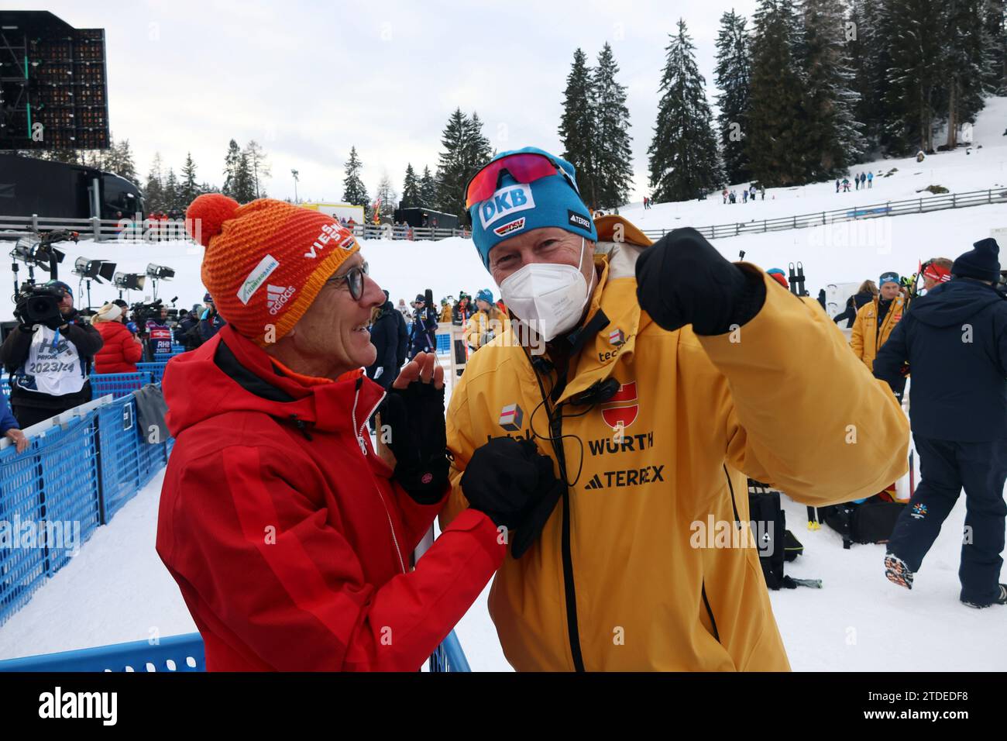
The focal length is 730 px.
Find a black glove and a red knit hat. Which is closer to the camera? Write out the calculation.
Black glove: pixel (695, 285), depth ≈ 83.0 cm
Red knit hat: pixel (266, 260), depth ≈ 119.0 cm
Compare the depths: 83.0 < 119.0
Closer: black glove
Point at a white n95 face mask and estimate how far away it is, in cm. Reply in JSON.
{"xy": [547, 295], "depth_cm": 122.8}
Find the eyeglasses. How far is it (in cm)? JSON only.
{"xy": [517, 171], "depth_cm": 131.9}
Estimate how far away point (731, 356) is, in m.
0.87
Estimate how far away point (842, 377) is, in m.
0.89
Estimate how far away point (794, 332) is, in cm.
84.8
